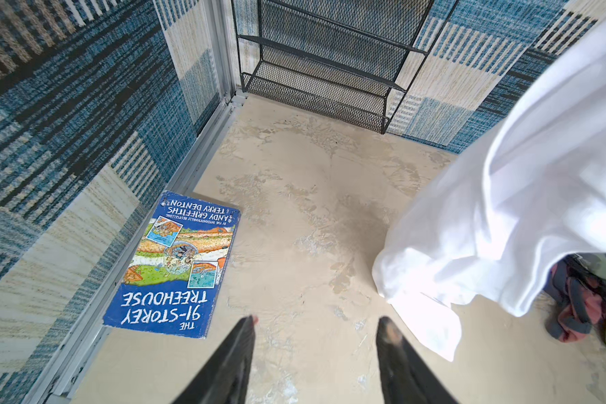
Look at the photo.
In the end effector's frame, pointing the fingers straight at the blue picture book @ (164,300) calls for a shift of 21.5 centimetres to the left and 18.5 centimetres down.
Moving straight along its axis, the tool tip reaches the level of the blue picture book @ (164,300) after 17.8 centimetres.
